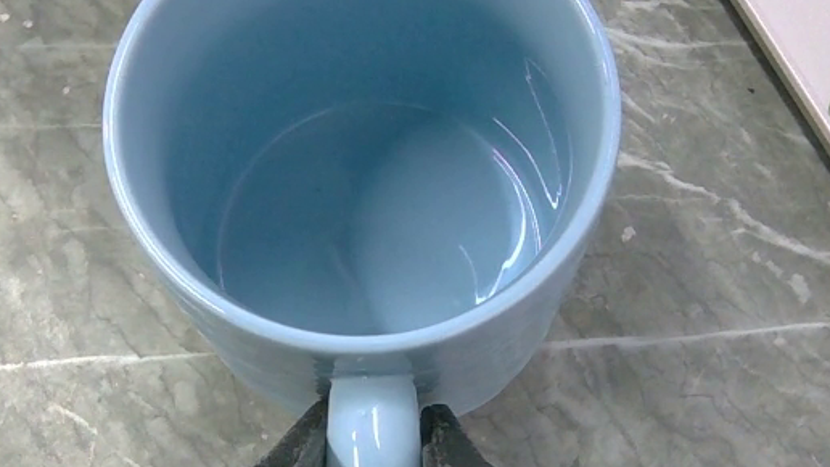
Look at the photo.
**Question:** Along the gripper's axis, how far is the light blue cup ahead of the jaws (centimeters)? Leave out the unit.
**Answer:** 8.3

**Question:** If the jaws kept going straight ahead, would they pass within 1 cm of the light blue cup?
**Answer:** no

